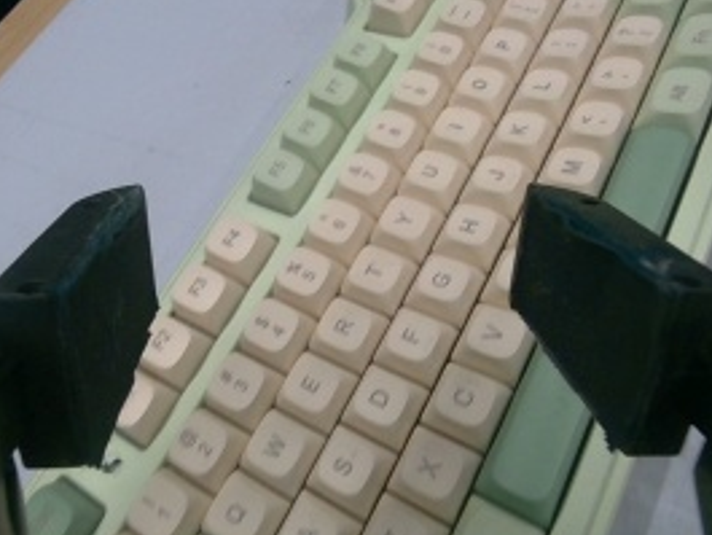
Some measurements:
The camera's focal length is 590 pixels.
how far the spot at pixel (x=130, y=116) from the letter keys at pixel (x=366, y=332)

Close to 19.7 centimeters.

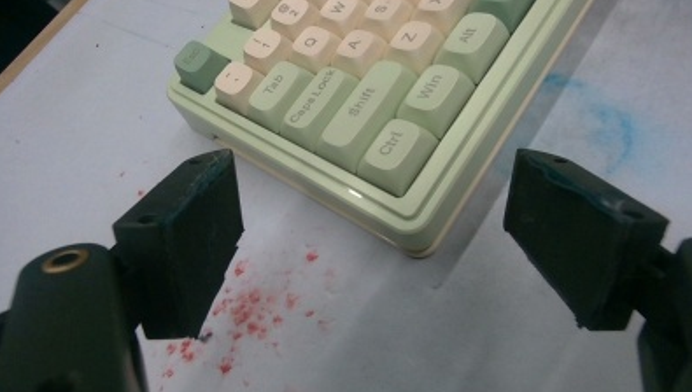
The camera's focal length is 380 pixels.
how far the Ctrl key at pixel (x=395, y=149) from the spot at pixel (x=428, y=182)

Close to 1.4 centimeters.

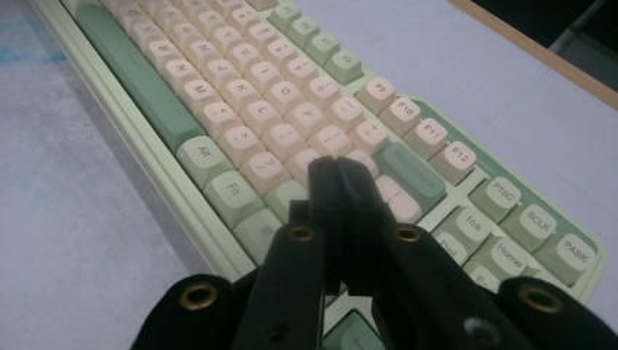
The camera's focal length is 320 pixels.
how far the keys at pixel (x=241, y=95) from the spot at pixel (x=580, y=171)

Close to 25.8 centimeters.

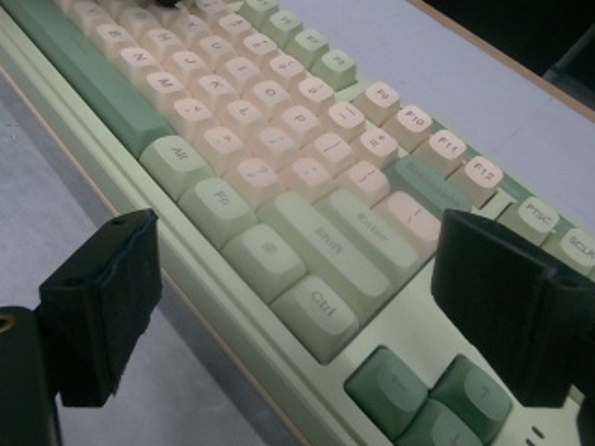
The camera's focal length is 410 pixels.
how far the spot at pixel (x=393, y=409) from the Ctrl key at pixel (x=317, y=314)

Close to 3.1 centimeters.

